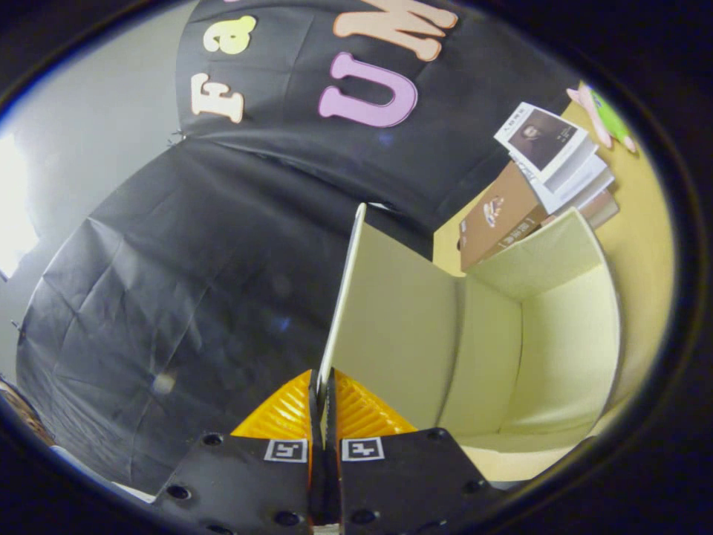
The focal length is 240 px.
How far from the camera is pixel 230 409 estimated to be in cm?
48.3

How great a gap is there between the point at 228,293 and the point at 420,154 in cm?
85.5

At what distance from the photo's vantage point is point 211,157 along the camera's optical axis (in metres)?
0.864

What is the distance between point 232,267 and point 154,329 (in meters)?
0.337

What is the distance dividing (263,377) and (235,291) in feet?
0.983

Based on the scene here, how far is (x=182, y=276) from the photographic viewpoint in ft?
2.014

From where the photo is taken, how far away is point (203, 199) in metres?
0.765

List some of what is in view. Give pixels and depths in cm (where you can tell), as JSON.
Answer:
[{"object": "pale box", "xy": [556, 348]}, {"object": "brown carton", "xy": [497, 219], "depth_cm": 47.6}, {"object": "yellow tabletop", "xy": [645, 223]}]

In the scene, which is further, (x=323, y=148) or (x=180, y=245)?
(x=323, y=148)

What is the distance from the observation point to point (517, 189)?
410 mm

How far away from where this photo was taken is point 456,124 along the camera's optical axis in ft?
2.078

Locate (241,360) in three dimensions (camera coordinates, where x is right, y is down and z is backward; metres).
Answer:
(-0.306, 0.292, -0.565)

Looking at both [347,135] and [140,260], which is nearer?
[140,260]

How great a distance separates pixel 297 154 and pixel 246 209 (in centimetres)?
38.3

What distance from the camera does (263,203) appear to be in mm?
830

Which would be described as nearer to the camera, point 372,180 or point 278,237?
point 278,237

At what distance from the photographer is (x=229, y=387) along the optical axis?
0.515m

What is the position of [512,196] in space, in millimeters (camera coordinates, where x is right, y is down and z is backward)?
(342, -176, -429)
